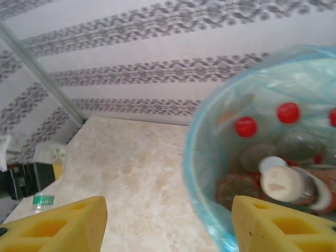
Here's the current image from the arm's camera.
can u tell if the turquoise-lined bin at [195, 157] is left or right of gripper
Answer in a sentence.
Relative to the gripper, the turquoise-lined bin at [195, 157] is on the right.
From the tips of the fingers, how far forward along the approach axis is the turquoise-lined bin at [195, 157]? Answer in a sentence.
Looking down the gripper's axis, the fingertips are behind the turquoise-lined bin at [195, 157] by 0.126 metres.
